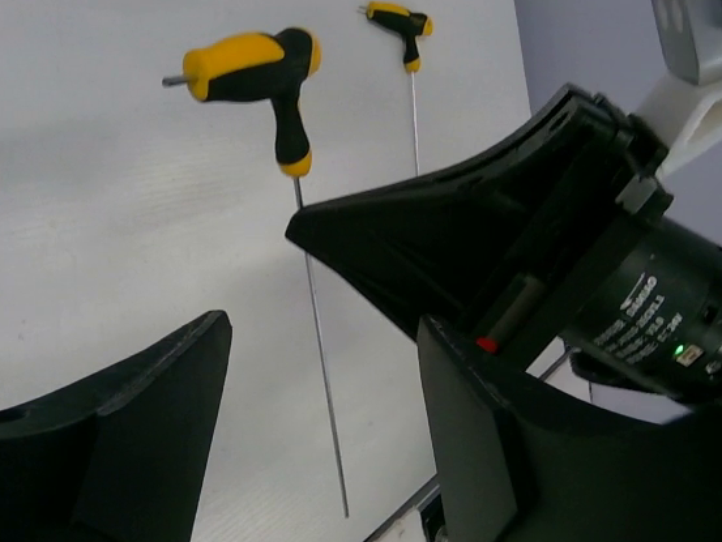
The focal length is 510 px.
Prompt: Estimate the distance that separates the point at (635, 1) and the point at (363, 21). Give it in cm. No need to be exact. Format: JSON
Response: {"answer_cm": 35}

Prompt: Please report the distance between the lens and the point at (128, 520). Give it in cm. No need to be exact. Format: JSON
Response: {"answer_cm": 8}

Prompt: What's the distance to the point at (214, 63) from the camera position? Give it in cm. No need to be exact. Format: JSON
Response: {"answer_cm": 14}

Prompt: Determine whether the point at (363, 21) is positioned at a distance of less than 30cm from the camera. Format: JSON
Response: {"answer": false}

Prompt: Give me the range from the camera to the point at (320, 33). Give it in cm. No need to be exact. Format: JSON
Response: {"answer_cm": 39}

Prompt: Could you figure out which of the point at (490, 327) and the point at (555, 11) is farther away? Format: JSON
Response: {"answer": "point at (555, 11)"}

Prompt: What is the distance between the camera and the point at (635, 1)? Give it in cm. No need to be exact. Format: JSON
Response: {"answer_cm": 57}

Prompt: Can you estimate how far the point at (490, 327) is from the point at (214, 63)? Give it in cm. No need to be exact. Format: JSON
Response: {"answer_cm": 12}

